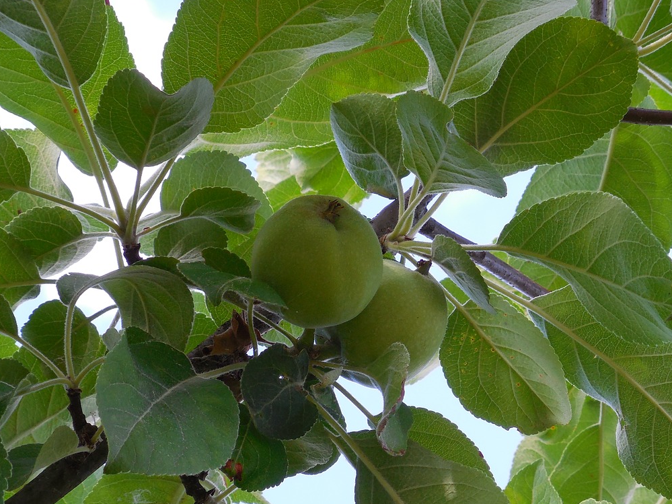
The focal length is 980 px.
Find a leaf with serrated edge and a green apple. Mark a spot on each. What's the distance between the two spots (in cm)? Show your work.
Leaf with serrated edge: pixel (605, 264), depth ≈ 39.3 cm
Green apple: pixel (319, 259), depth ≈ 34.3 cm
Gap across the image ≈ 11.5 cm
Depth gap = 39.3 - 34.3 = 5.0 cm
Total distance = √(gap across the image² + depth gap²) = √(11.5² + 5.0²) = 12.5 cm
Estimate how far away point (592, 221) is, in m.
0.397
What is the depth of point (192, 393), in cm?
32.9
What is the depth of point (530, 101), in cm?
41.4
